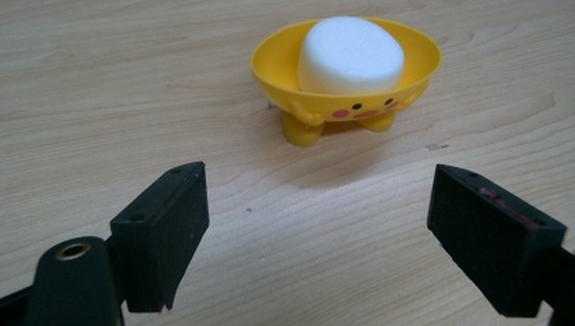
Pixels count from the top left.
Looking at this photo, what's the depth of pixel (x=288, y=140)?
21.5 centimetres
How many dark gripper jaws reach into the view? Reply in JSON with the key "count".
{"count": 2}
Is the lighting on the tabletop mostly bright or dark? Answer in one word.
Bright
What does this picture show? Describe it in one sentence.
A yellow dish with a cartoon face and little feet holds a rounded white object on a light wood-grain surface, with a dark gripper's jaws in the foreground.
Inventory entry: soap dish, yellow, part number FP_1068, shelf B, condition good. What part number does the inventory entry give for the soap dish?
The part number given for the soap dish is FP_1068.
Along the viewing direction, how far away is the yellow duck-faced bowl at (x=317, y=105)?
17.2 centimetres
